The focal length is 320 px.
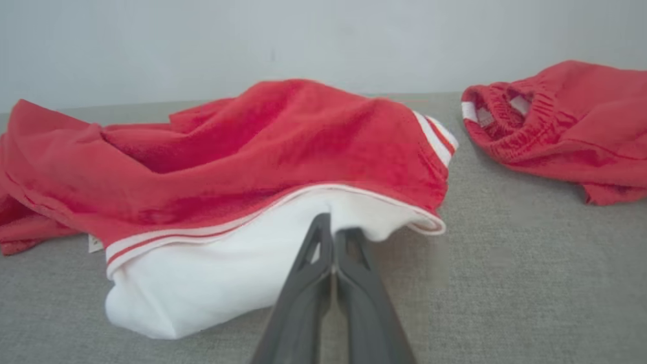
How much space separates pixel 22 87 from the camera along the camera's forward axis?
0.632 m

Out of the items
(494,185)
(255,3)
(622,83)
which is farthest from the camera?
(255,3)

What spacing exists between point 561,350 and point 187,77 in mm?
612

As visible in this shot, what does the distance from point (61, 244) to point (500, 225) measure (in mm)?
289

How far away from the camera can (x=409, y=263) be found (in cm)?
17.5

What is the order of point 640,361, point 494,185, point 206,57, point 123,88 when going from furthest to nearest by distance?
point 123,88, point 206,57, point 494,185, point 640,361

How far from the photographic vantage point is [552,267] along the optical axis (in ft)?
0.535

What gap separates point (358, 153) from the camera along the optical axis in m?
0.179

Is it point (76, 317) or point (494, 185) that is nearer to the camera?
point (76, 317)

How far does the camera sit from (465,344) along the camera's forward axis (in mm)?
138

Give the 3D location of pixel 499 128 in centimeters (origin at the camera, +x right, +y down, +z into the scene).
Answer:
(14.1, -4.3, 24.7)

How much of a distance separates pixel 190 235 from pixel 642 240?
259 millimetres

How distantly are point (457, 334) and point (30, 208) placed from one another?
0.280 metres

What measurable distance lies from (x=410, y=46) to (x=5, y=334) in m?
0.524

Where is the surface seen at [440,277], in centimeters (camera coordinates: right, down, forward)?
(6.5, 5.3, 16.6)

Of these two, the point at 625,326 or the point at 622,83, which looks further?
the point at 622,83

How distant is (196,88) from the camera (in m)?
0.579

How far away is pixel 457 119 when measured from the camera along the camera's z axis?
296mm

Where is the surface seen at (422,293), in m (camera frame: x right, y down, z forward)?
(0.053, 0.060, 0.160)

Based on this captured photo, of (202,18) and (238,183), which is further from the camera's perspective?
(202,18)

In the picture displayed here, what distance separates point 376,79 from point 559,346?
0.458 metres

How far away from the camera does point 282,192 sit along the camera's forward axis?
167 mm

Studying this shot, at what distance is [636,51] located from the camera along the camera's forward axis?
42.9 cm
